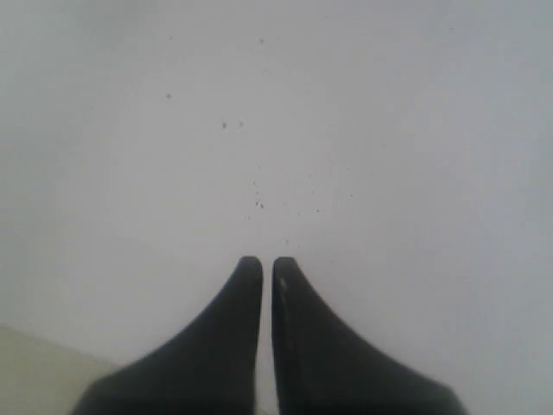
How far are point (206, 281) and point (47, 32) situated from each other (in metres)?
0.413

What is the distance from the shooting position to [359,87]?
0.635 meters

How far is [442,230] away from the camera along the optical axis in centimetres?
65.9

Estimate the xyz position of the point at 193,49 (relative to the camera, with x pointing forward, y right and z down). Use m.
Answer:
(0.610, -0.115, -0.198)

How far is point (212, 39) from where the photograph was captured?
0.611m

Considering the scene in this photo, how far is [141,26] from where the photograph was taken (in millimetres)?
599

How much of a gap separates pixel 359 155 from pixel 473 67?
8.44 inches

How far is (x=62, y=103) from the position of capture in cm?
59.8

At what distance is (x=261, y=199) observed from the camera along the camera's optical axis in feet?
2.091

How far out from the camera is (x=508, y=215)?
661 mm

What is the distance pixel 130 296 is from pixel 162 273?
0.056 metres

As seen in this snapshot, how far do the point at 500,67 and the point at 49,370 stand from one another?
30.42 inches

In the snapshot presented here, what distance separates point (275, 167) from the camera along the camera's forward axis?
63.7 cm

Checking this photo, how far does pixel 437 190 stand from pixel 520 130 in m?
0.154

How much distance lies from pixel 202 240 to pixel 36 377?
272mm

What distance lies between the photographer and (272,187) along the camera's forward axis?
0.638 metres

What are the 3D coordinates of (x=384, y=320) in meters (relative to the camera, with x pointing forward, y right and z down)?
(0.663, 0.170, 0.205)

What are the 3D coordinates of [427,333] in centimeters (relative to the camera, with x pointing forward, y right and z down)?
(66.7, 23.7, 22.6)
